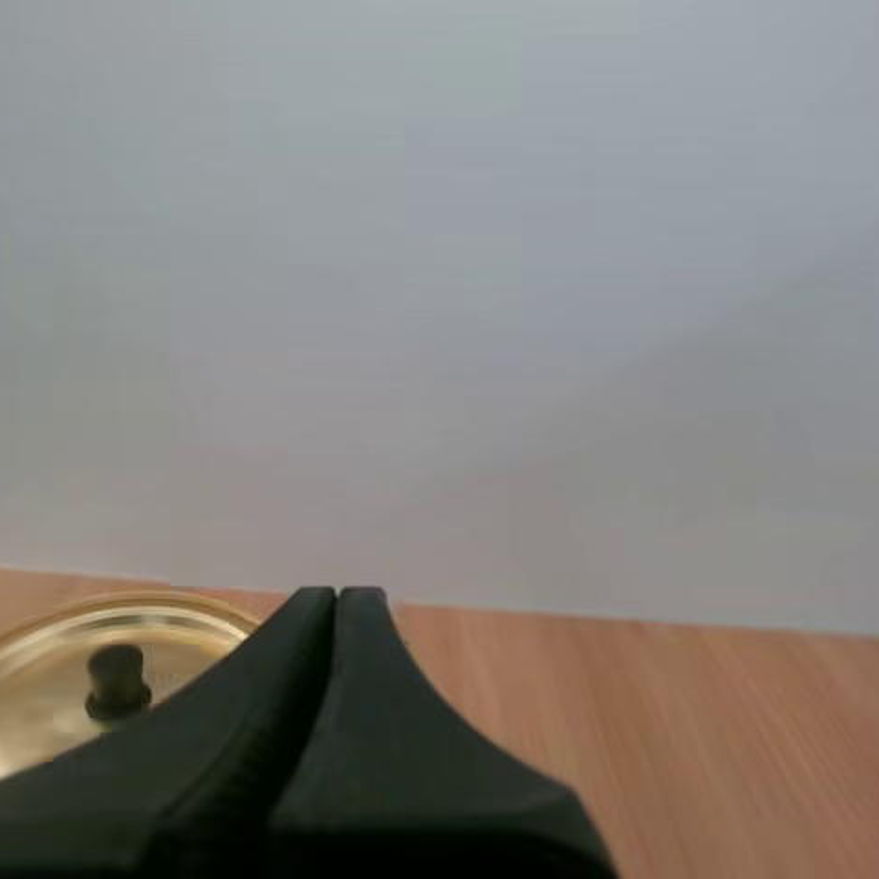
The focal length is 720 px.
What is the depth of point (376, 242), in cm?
42.5
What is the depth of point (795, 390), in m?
0.465
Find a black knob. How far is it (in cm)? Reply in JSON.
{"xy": [121, 694], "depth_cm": 30.0}
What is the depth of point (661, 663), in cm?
49.5
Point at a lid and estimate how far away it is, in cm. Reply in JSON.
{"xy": [61, 678], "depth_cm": 32.5}
